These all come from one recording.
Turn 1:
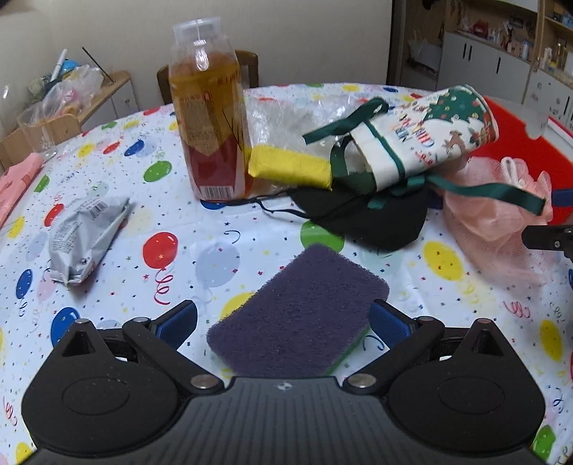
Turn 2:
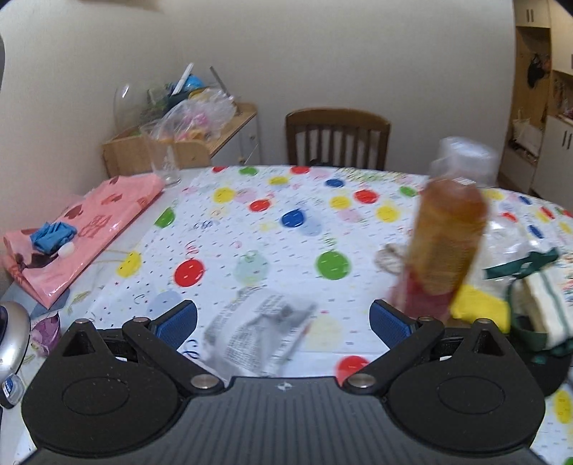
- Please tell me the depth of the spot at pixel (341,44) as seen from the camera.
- 0.876 m
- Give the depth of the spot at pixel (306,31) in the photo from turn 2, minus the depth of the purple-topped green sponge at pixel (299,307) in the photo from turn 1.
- 0.696 m
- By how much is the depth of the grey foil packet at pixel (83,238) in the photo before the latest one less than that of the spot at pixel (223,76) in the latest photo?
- 0.787 m
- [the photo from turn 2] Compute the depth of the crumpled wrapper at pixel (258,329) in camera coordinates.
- 0.214 m
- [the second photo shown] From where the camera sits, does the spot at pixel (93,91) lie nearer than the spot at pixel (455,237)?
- no
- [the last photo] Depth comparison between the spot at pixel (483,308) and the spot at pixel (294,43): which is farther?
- the spot at pixel (294,43)
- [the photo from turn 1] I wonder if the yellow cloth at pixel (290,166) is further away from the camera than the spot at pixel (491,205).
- yes
